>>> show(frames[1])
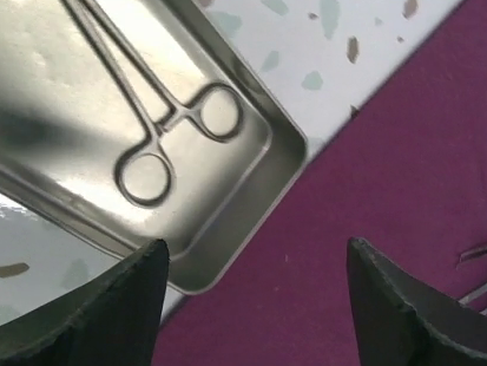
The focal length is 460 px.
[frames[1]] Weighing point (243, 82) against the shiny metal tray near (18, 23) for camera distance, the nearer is the shiny metal tray near (18, 23).
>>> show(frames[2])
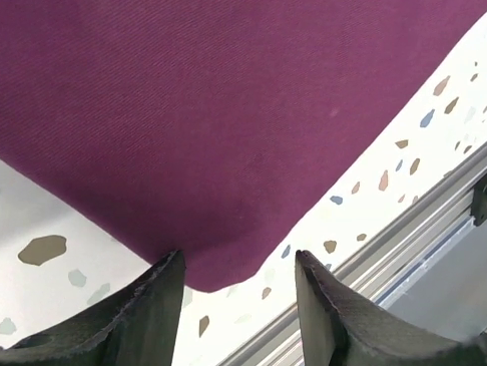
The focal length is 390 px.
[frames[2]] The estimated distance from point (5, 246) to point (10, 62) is 93 mm.
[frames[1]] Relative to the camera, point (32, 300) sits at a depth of 193 mm.
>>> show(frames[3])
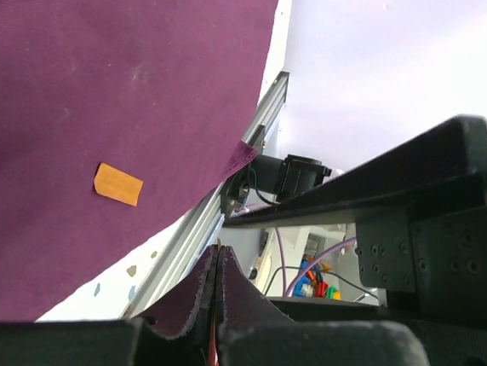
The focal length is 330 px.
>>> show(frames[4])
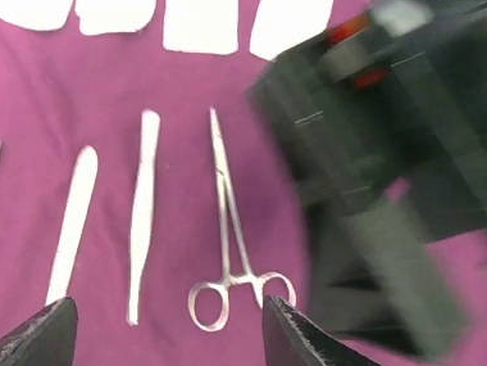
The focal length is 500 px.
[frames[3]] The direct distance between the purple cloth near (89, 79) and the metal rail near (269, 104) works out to 506 mm.
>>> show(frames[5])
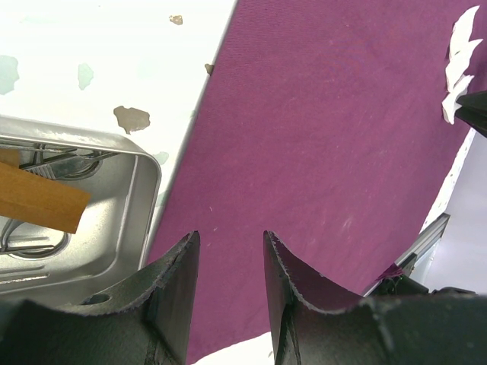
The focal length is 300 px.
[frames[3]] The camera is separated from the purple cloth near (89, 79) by 186 mm.
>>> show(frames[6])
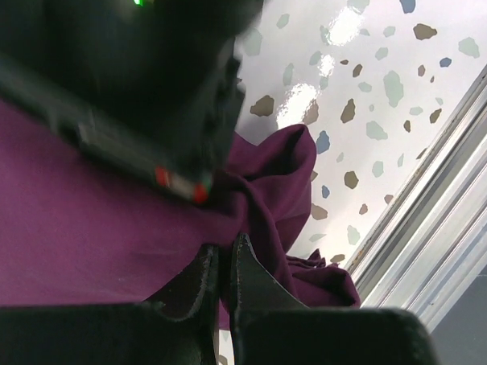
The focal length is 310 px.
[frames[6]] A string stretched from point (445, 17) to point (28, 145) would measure 304 mm.
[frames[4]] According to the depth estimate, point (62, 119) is 302 mm from the camera.
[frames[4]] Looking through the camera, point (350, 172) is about 140 mm away.
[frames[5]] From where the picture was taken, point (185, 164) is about 184 mm away.
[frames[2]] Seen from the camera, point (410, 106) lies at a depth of 283 mm.
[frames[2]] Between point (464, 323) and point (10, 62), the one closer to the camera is point (10, 62).
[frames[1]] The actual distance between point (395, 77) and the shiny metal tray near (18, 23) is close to 197 mm.
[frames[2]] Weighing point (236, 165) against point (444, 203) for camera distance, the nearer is point (236, 165).
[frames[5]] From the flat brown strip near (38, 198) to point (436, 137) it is 535 mm.
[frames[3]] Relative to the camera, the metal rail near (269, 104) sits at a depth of 663 mm.
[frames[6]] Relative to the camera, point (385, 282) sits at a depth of 301 mm.
